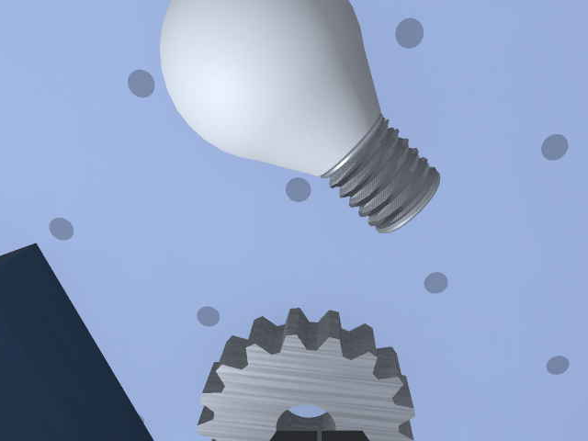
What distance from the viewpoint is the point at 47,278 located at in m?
0.082

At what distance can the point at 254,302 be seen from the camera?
3.34 inches

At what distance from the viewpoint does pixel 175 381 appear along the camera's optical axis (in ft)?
0.300

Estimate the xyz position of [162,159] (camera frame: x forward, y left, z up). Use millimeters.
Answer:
(77, 21, 10)

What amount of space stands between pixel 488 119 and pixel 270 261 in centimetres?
4.3

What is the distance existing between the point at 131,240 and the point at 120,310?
0.014 m

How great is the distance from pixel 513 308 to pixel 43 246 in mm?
84

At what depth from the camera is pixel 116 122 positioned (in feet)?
0.249

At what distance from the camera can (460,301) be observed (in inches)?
3.22

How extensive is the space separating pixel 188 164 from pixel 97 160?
0.015 metres

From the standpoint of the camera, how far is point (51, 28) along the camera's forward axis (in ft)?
0.236

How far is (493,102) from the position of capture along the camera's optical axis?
0.231ft

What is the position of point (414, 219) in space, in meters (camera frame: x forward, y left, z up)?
(0.077, -0.020, 0.000)

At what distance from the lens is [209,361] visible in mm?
90
